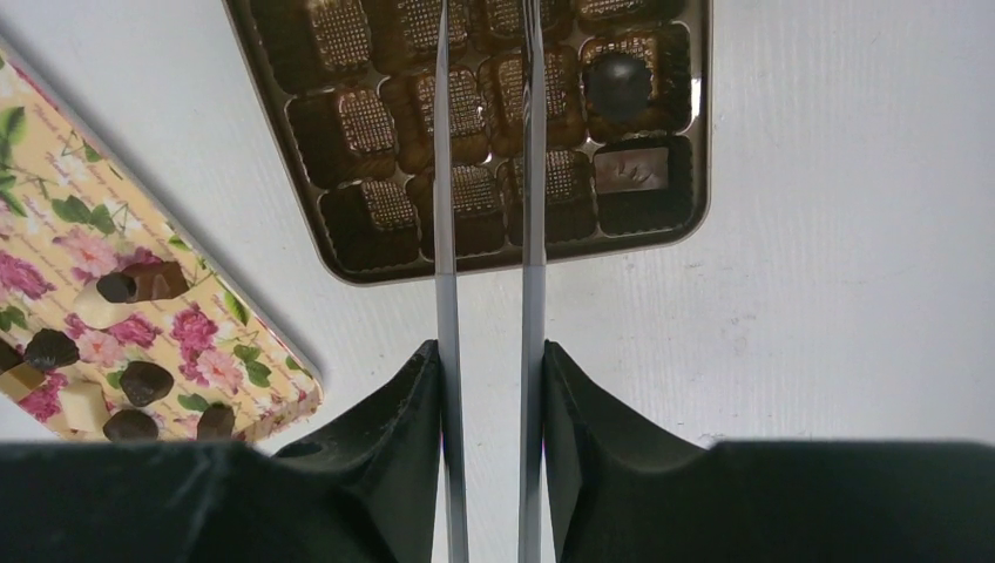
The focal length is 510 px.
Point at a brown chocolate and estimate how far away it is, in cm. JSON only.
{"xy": [160, 280], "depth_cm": 30.4}
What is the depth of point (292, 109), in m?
0.220
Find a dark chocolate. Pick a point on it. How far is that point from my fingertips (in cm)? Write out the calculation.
Where the fingertips would meet: pixel (493, 346), depth ≈ 14.9 cm
Dark chocolate: pixel (49, 351), depth ≈ 34.0 cm
Forward = object depth − fingertip depth = 34.0 − 14.9 = 19.1 cm
Right of the fingertips ≈ -30.3 cm
Down from the fingertips ≈ 2.7 cm
Straight-line distance = √(forward² + right² + down²) = √(19.1² + (-30.3)² + 2.7²) = 35.9 cm
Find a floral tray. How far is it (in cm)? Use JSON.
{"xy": [85, 228], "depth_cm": 30.6}
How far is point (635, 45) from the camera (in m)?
0.221
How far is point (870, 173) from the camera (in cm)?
26.2
